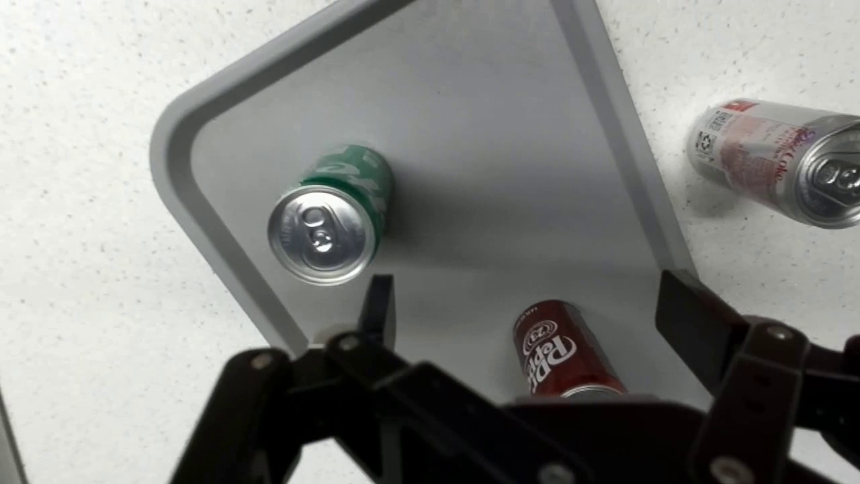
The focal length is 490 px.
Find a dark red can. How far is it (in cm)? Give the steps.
Pixel: (562, 358)
Edge pixels: (526, 380), (595, 339)
Span in the image = sqrt((595 - 526)**2 + (380 - 339)**2) = 80 px
Real span ~ 5.4 cm
Depth = focal length * real span / span in the image = 490 * 5.4 / 80 = 33.1 cm
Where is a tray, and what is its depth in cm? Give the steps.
Pixel: (473, 86)
Edge pixels: (164, 203), (669, 203)
Span in the image = 669 - 164 = 505 px
Real span ~ 34.2 cm
Depth = focal length * real span / span in the image = 490 * 34.2 / 505 = 33.2 cm
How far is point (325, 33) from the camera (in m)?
0.296
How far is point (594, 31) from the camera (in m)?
0.295
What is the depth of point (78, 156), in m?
0.338
